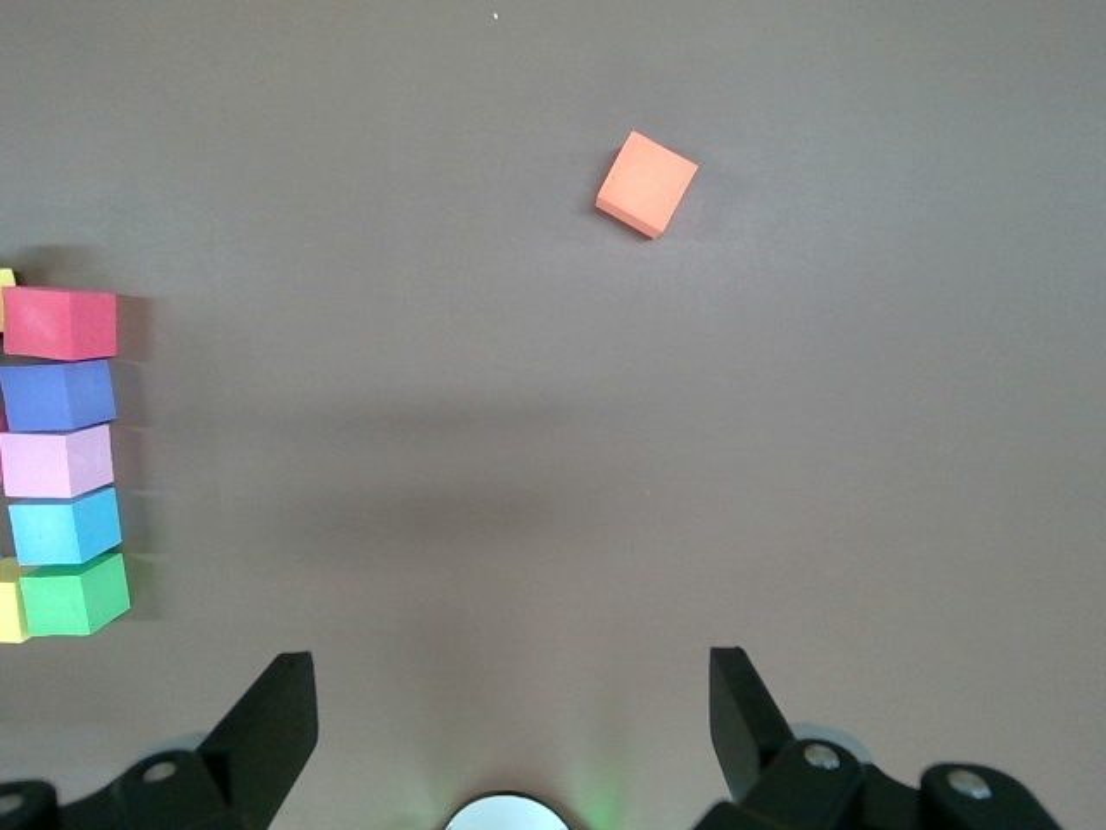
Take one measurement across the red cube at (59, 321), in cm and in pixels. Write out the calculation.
Physical size ≈ 6.2 cm
Opposite edges: (59, 289), (59, 360)
Apparent size = 360 - 289 = 71 px
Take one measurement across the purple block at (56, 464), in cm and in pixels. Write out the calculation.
Physical size ≈ 6.0 cm
Opposite edges: (54, 434), (60, 497)
Apparent size = √((60 - 54)² + (497 - 434)²) = 63 px
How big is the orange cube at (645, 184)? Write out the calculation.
Physical size ≈ 6.5 cm
Opposite edges: (625, 222), (664, 149)
Apparent size = √((664 - 625)² + (222 - 149)²) = 83 px
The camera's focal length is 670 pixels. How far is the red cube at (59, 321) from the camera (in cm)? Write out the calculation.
Depth = focal length × physical size / apparent size = 670 × 6.2 / 71 = 58.5 cm
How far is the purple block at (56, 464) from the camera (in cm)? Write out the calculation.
Depth = focal length × physical size / apparent size = 670 × 6.0 / 63 = 63.8 cm
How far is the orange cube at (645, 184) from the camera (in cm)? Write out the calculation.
Depth = focal length × physical size / apparent size = 670 × 6.5 / 83 = 52.5 cm
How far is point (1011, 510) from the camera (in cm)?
64.0
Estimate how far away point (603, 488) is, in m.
0.653
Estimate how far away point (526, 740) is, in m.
0.705
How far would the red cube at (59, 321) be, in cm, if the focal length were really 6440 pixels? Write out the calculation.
Depth = focal length × physical size / apparent size = 6440 × 6.2 / 71 = 562.4 cm
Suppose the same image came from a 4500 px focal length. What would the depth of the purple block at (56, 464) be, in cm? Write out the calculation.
Depth = focal length × physical size / apparent size = 4500 × 6.0 / 63 = 428.6 cm
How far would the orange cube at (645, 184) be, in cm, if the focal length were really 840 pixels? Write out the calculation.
Depth = focal length × physical size / apparent size = 840 × 6.5 / 83 = 65.8 cm
